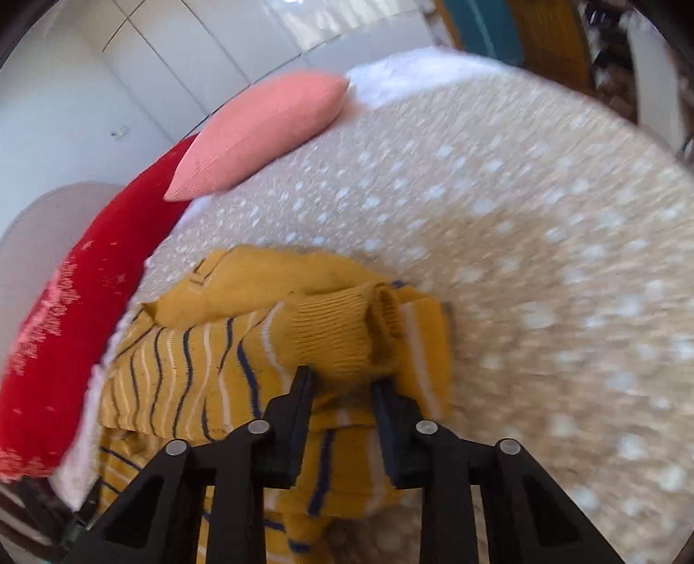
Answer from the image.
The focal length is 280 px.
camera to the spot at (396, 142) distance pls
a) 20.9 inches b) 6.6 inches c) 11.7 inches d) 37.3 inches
c)
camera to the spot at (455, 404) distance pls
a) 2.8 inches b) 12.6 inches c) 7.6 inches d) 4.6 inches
d)
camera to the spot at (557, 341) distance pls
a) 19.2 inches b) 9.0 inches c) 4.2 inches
c)
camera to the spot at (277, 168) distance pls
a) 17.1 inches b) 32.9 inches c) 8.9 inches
a)
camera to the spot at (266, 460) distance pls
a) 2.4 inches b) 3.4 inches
a)
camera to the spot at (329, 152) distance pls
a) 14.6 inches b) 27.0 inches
a)
